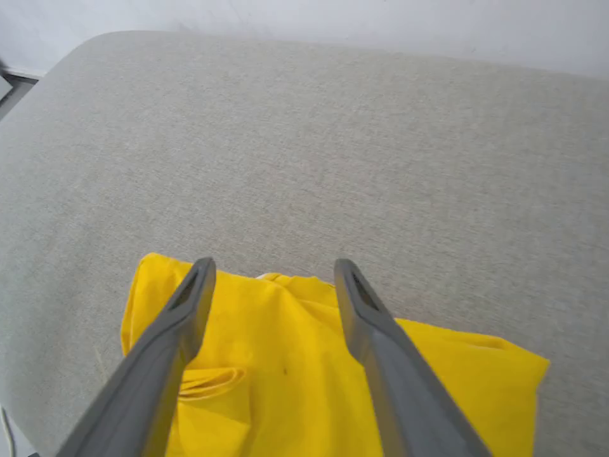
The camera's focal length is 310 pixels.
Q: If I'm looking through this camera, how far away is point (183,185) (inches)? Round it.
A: 11 inches
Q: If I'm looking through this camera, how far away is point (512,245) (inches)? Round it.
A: 8 inches
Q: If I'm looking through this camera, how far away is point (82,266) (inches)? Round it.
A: 10 inches
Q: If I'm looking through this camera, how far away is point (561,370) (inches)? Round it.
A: 7 inches
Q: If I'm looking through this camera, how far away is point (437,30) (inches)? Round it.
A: 17 inches
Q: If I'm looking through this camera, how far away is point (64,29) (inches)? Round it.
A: 35 inches
